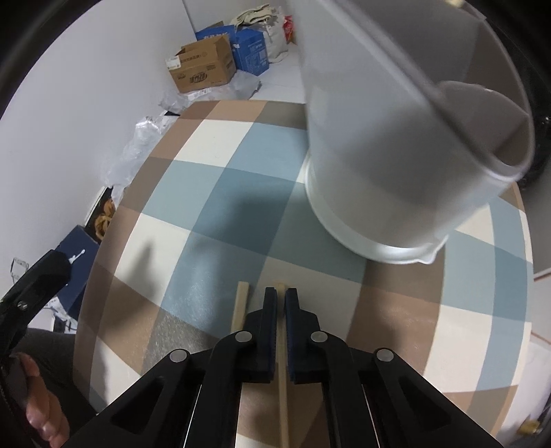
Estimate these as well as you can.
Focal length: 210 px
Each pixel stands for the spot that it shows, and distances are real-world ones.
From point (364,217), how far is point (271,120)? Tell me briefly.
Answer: Straight line: 0.153m.
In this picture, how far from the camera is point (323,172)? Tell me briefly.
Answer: Roughly 0.099m from the viewpoint.
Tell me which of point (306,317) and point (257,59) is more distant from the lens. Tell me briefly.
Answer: Point (257,59).
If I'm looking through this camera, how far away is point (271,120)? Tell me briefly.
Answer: Roughly 0.189m.
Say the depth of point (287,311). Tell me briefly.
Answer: Roughly 0.100m.
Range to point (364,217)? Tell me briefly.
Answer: It's about 0.093m away.
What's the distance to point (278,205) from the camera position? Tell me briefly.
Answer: That's 0.152m.
